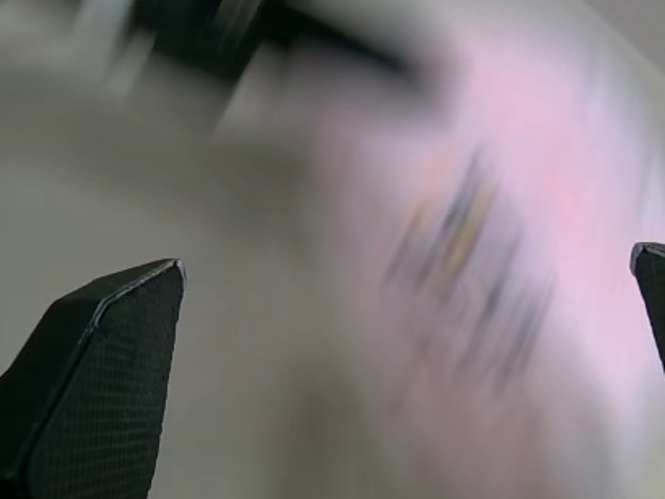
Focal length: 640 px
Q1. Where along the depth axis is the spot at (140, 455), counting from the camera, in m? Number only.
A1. 0.083

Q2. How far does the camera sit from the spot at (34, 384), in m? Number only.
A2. 0.065

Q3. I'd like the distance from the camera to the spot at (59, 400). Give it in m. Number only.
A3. 0.063

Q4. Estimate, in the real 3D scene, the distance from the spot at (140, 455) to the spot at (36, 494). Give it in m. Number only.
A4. 0.025

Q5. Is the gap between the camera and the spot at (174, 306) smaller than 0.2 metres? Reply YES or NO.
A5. YES.

